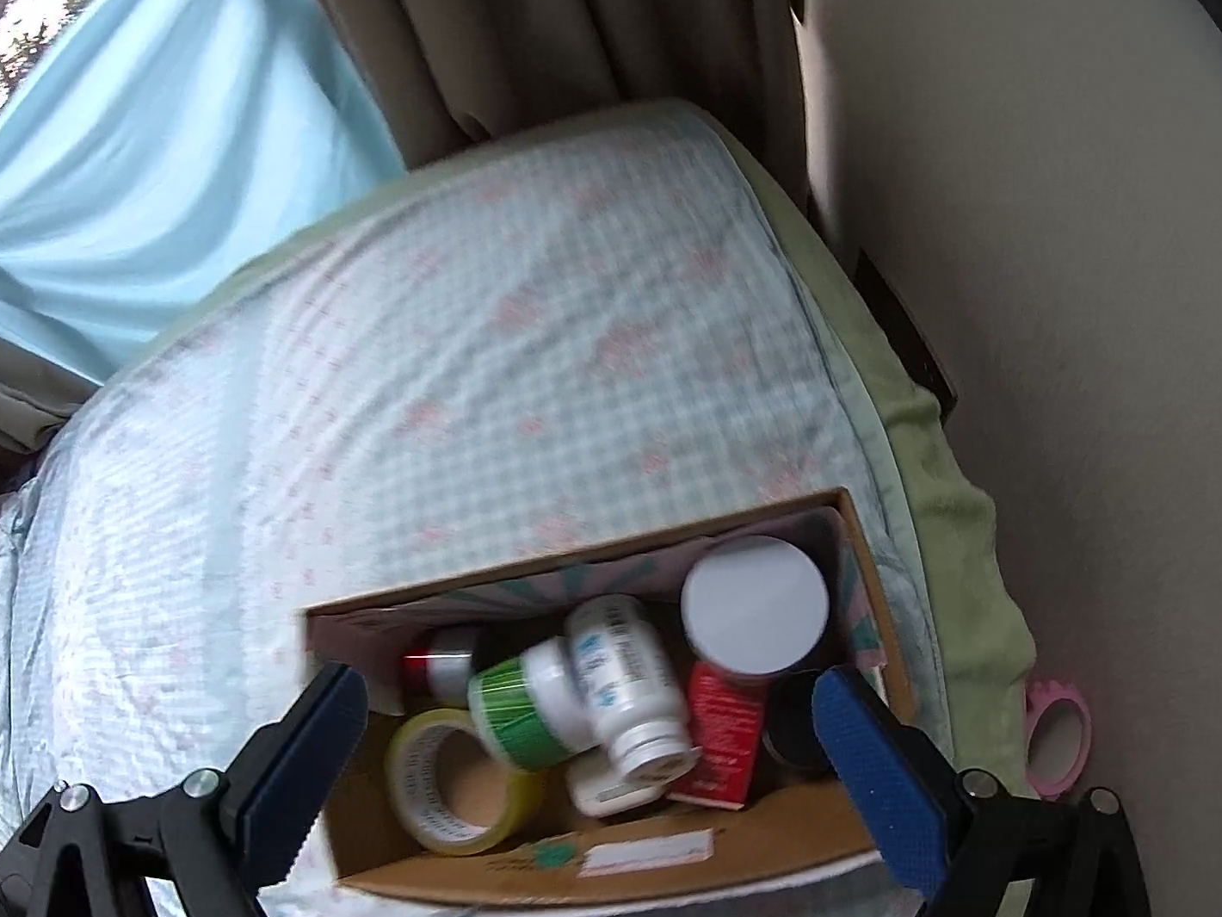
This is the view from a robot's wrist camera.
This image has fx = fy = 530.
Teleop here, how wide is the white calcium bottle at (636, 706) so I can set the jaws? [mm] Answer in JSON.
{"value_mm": 45}

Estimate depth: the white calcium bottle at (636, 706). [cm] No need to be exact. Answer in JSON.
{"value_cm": 24}

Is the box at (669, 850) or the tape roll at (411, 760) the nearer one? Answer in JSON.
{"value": "box"}

